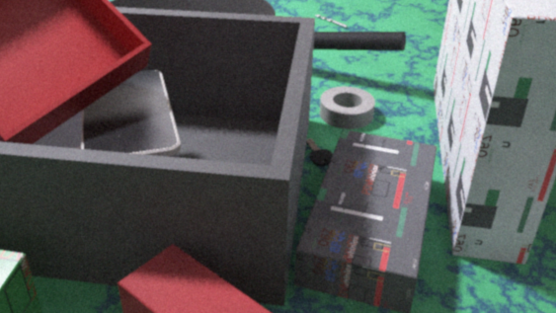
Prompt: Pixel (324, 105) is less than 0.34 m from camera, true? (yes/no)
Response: no

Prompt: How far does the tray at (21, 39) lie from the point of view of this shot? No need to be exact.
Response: 0.51 m

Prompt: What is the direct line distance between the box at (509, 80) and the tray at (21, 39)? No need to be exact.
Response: 0.39 m

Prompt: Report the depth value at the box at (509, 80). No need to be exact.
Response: 0.41 m

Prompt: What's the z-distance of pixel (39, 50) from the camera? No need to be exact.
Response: 0.51 m

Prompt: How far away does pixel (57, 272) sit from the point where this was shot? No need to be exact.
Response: 0.47 m

